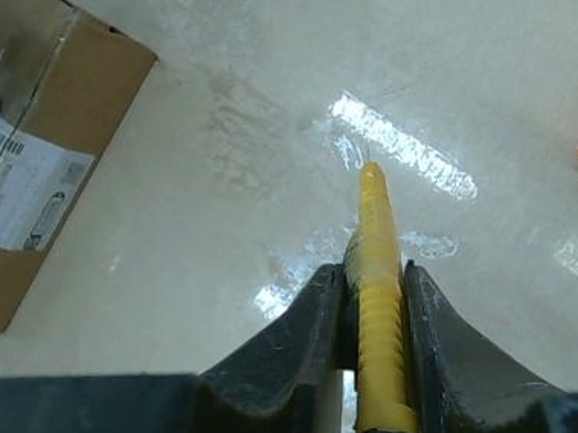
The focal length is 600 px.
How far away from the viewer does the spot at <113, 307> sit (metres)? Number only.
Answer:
0.420
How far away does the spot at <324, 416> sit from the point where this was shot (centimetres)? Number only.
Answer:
8.3
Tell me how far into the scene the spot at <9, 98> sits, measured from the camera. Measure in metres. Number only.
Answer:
0.386
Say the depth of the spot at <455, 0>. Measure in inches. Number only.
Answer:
13.4
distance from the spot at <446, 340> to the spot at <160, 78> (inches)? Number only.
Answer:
14.8
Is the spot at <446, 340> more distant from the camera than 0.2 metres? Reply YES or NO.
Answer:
NO
